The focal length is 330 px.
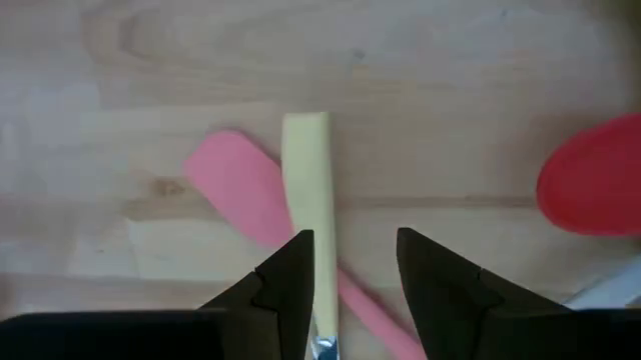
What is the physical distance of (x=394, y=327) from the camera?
162mm

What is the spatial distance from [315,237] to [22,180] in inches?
6.62

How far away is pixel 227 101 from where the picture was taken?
145mm

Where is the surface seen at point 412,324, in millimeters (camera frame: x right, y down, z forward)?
(44, 71, 161)

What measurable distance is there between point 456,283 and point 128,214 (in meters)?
0.168

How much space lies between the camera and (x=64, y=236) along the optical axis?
0.604ft

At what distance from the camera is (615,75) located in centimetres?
11.8

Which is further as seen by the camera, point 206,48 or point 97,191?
point 97,191

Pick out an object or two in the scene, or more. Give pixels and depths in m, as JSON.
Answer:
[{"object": "red spoon bowl", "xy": [591, 175], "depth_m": 0.105}, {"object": "cream stick", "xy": [306, 180], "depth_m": 0.136}, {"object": "pink spatula", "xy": [240, 190], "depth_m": 0.152}]

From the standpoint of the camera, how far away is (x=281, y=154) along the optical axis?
0.137 m

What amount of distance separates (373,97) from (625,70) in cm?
9.1

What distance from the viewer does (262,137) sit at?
0.482 feet

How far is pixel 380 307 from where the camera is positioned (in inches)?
6.35

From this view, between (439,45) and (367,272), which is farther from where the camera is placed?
(367,272)

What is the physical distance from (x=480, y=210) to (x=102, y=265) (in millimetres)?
204

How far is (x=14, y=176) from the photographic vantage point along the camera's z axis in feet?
0.582

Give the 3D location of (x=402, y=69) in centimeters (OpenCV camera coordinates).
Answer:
(3.2, -4.6, 12.9)

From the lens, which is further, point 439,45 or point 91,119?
point 91,119
